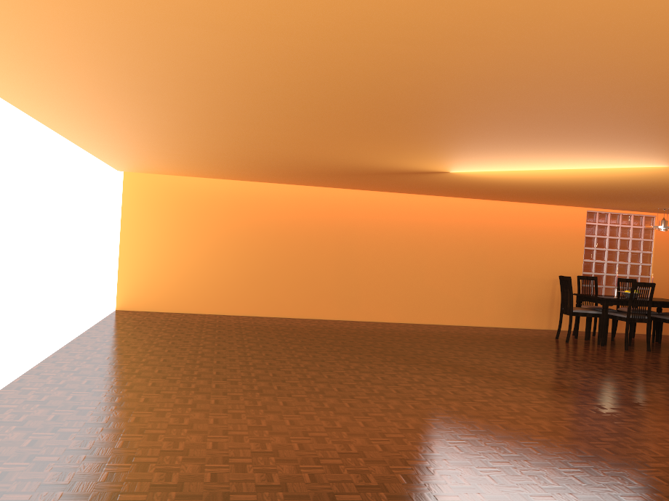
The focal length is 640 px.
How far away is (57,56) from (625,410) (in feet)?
13.4

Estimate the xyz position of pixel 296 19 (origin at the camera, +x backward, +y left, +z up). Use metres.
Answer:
(-2.03, 0.12, 0.73)

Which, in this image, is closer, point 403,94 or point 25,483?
point 25,483

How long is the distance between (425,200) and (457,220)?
536 millimetres

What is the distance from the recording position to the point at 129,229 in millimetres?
8099

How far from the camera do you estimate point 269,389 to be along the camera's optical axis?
4354 mm

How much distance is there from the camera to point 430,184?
6951 mm

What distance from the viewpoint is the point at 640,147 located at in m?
3.91

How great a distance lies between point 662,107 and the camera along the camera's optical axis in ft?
9.51

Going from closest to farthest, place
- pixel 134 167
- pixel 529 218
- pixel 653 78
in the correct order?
pixel 653 78
pixel 134 167
pixel 529 218

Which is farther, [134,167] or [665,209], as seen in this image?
[665,209]

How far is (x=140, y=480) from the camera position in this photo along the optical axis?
2610 mm

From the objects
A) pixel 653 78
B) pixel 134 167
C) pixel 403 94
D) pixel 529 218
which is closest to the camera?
pixel 653 78

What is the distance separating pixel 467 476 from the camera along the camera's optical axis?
2923 millimetres

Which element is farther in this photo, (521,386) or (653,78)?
(521,386)

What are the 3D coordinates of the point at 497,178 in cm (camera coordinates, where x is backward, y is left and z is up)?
(-596, -150, 66)

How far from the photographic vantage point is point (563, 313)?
26.4 ft

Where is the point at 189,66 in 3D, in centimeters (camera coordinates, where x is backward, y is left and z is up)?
(-268, 60, 77)

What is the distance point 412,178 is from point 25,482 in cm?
474

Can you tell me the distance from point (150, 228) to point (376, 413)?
201 inches

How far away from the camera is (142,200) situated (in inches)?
319

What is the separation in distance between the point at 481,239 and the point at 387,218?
1.37 meters

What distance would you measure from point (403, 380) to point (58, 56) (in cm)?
338
